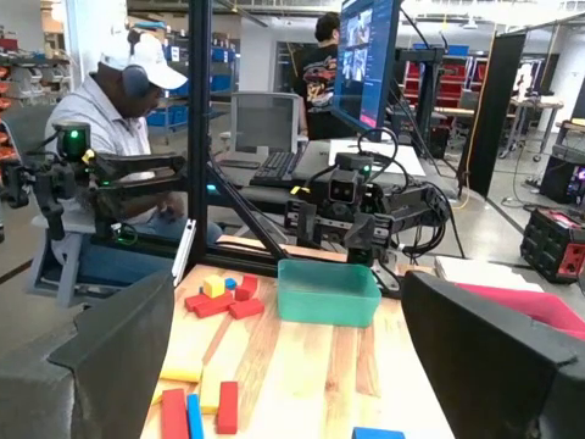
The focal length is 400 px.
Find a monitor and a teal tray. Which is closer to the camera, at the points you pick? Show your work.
Monitor: at (365, 92), depth ~ 110.3 cm
Teal tray: at (308, 298), depth ~ 70.1 cm
Depths: 70.1 < 110.3
Closer to the camera: teal tray
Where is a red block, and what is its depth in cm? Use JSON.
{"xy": [173, 396], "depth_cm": 52.4}
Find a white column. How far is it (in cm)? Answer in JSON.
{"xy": [579, 42], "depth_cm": 449.0}
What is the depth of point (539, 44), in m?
4.633
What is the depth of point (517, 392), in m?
0.066
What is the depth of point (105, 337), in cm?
6.8
